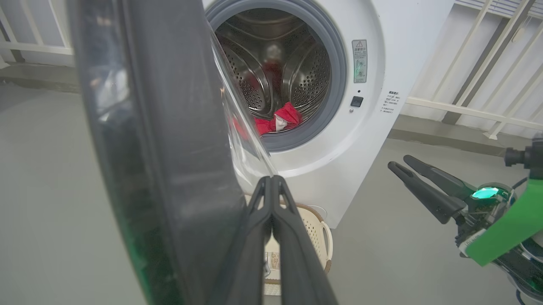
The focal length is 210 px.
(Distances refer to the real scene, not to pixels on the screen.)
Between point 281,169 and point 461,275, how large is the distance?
2.167 feet

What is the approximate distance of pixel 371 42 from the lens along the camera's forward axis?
14.80 inches

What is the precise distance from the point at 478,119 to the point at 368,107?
1.558 m

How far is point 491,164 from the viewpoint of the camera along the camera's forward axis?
117.5 cm

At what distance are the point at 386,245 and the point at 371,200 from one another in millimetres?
191

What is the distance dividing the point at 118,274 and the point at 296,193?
51.9cm

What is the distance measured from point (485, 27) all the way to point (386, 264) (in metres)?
1.427

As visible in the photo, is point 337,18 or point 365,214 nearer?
point 337,18

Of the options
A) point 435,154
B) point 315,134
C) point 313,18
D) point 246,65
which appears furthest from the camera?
point 435,154

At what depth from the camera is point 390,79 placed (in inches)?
15.78

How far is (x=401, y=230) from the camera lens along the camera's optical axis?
723 millimetres

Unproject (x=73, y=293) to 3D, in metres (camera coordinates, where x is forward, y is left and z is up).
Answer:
(0.472, 0.488, -0.359)

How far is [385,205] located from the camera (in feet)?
2.654

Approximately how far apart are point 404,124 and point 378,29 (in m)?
1.221

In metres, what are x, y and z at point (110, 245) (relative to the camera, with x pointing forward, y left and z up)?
(0.580, 0.466, -0.285)

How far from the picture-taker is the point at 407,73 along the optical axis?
1.284 feet

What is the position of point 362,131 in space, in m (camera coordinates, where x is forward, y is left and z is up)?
(0.472, -0.206, 0.036)

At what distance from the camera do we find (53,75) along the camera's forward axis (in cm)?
109.5

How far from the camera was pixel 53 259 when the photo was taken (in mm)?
531

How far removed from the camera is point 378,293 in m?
0.549

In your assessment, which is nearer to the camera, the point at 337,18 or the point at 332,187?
the point at 337,18

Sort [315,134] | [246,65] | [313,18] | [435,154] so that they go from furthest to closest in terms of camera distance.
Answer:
1. [435,154]
2. [246,65]
3. [315,134]
4. [313,18]

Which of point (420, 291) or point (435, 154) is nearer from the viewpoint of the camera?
point (420, 291)
